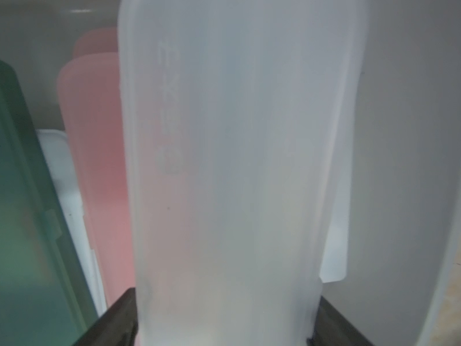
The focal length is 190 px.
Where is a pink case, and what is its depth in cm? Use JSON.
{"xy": [90, 77], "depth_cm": 12.8}
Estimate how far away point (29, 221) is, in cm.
12.4
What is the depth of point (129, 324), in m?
0.080
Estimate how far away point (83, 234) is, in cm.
14.3
